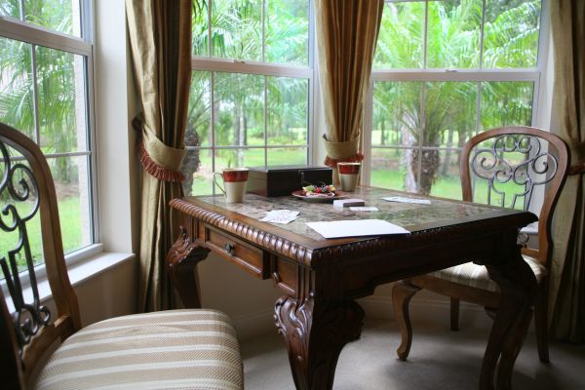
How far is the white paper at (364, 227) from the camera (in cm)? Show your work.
Opposite edges: (306, 224), (409, 232)
True size: about 28.9 cm
Apparent size = sqrt((409 - 306)^2 + (232 - 224)^2) = 103 px
Focal length: about 450 px
Distance = focal length * true size / apparent size = 450 * 28.9 / 103 = 126.3 cm
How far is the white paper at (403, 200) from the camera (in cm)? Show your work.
Opposite edges: (382, 197), (431, 202)
True size: about 19.5 cm
Apparent size = sqrt((431 - 382)^2 + (202 - 197)^2) = 49 px
Distance = focal length * true size / apparent size = 450 * 19.5 / 49 = 179.1 cm
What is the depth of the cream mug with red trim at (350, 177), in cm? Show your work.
Opposite edges: (349, 162), (349, 192)
True size: about 13.2 cm
Apparent size = 192 - 162 = 30 px
Distance = focal length * true size / apparent size = 450 * 13.2 / 30 = 198.0 cm
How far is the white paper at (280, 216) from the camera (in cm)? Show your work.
Opposite edges: (263, 217), (298, 217)
True size: about 11.2 cm
Apparent size = 298 - 263 = 35 px
Distance = focal length * true size / apparent size = 450 * 11.2 / 35 = 144.0 cm
